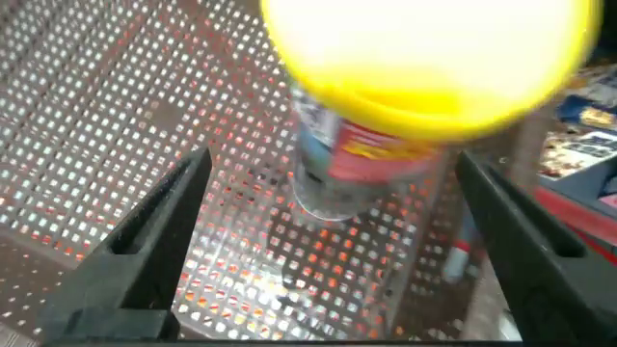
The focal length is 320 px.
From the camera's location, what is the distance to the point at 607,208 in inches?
21.61

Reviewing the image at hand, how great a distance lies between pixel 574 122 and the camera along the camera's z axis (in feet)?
1.385

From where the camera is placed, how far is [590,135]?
424 millimetres

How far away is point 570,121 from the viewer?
0.422 metres

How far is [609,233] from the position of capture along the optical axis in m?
0.576

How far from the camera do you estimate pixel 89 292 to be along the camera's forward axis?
2.65 inches
